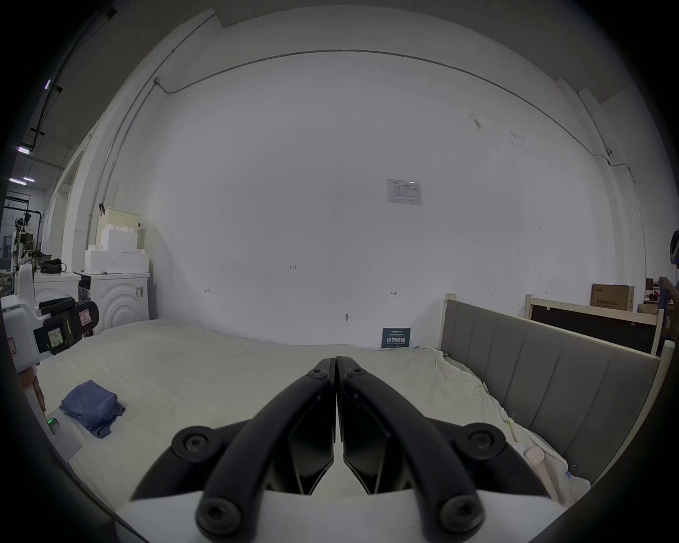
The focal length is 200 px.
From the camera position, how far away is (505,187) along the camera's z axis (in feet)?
3.657

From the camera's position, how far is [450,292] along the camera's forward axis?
1.150 m

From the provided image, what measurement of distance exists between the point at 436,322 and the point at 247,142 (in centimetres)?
183.3

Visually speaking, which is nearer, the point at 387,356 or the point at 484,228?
the point at 387,356

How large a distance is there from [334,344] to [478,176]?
1544 millimetres

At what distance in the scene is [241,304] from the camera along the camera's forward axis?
1199 millimetres

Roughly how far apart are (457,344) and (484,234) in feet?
2.618

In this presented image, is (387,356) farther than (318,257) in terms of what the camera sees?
No

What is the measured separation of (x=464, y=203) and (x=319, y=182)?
38.72 inches

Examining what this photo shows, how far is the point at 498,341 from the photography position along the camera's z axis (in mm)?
553

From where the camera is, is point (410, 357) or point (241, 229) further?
point (241, 229)

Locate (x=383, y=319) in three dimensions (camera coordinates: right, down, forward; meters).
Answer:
(0.264, 0.284, 1.167)

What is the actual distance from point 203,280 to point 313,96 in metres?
1.640

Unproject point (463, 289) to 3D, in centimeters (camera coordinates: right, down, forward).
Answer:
(80.5, 11.4, 114.5)

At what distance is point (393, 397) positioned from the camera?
64 millimetres

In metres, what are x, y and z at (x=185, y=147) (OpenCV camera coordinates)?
(-1.403, -1.127, 1.227)

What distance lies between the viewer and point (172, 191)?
123.2 centimetres

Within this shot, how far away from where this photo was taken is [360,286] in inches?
46.20

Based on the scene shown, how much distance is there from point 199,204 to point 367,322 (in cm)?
146.7

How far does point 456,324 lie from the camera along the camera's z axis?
0.897 m

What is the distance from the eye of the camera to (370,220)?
1172 millimetres
